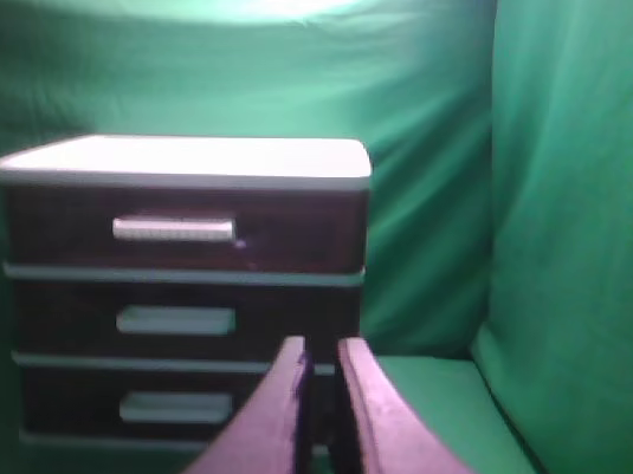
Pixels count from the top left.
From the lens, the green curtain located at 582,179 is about 474 millimetres away.
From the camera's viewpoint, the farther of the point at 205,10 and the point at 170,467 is the point at 205,10.
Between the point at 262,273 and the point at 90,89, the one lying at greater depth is the point at 90,89.
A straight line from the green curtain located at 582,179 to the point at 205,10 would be 432 millimetres long.
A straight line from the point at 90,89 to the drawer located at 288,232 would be 339 millimetres long.
